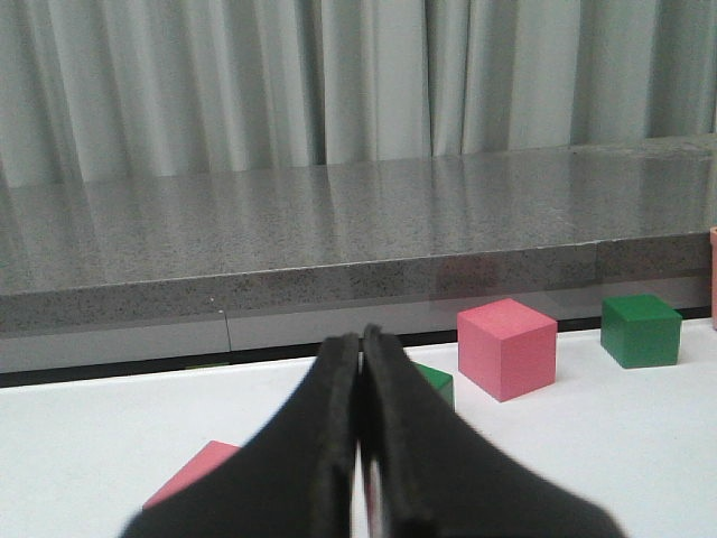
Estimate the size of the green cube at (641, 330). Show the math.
True span ~ 6.6 cm
Edges: (641, 295), (641, 367)
Apparent span = 367 - 295 = 72 px
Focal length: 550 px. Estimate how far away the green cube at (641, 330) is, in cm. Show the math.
Distance = focal length * true span / apparent span = 550 * 6.6 / 72 = 50.4 cm
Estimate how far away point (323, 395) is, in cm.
9.1
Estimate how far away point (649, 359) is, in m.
0.50
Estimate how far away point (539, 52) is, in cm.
113.5
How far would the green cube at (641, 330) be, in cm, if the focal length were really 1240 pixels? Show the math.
Distance = focal length * true span / apparent span = 1240 * 6.6 / 72 = 113.7 cm
